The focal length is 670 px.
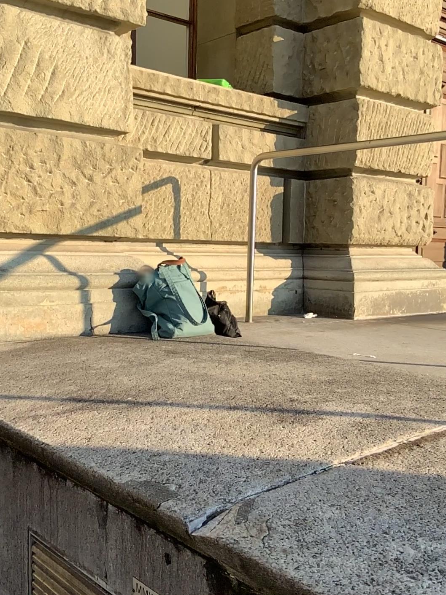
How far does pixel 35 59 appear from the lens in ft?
9.58

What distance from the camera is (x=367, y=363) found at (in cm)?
244

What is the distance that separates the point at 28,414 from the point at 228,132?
2988 millimetres

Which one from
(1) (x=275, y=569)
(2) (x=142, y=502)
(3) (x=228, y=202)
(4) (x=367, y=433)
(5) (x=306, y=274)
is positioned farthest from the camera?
(5) (x=306, y=274)

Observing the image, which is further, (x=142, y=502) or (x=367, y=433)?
(x=367, y=433)

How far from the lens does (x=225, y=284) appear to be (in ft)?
14.0

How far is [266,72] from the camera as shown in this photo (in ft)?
15.4

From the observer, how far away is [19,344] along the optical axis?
105 inches

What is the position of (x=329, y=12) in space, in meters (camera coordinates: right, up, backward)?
(0.72, 1.93, -4.56)

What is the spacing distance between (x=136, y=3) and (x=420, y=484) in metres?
2.77

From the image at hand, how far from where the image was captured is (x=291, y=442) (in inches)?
58.4

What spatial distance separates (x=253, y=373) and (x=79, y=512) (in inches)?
29.8

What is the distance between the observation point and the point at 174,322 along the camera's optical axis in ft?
10.0

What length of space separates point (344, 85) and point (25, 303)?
278 cm

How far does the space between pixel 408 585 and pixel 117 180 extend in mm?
2648

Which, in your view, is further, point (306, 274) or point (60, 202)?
point (306, 274)

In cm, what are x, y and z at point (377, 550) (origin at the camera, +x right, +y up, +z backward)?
(23, -37, -99)

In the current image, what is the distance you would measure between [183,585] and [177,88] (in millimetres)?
3241

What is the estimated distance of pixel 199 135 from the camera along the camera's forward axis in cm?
415

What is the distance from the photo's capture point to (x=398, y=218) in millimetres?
4781

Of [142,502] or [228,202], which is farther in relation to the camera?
[228,202]

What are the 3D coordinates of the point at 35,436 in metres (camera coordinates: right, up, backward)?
(-0.44, -0.32, -1.55)

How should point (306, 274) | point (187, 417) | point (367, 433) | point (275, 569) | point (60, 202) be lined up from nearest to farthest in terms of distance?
point (275, 569) → point (367, 433) → point (187, 417) → point (60, 202) → point (306, 274)
